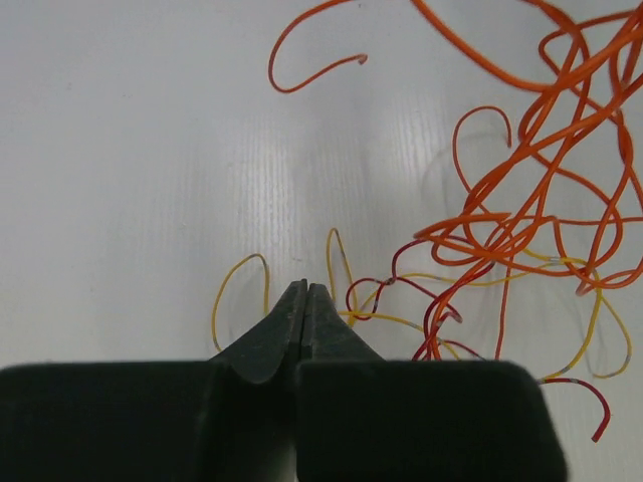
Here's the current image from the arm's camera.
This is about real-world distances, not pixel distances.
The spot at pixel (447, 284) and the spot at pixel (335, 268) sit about 0.061 metres from each other.
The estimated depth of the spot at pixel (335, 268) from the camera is 0.212 metres.
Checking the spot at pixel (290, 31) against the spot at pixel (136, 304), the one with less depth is the spot at pixel (136, 304).
